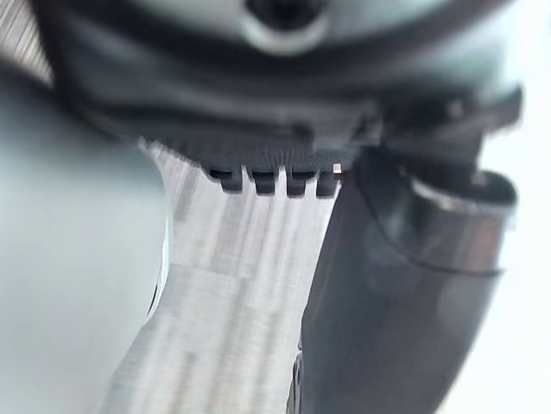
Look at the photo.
farther from camera: point (47, 91) or point (262, 284)? Answer: point (262, 284)
Okay, point (125, 236) versus point (190, 378): which one's closer to the camera? Answer: point (125, 236)
Report the depth value at point (216, 232). (Unit: mm) Answer: ~601mm
Any idea how far point (47, 91) is from point (262, 284)? (Unit: mm) Answer: ~580mm
Depth to point (229, 350), please. (Unit: mm) Answer: ~570mm
What's the camera's distance to point (111, 91)? (Unit: mm) Answer: ~52mm
Measure how far point (125, 236) and point (216, 232) are from each other. (Unit: mm) Answer: ~501mm
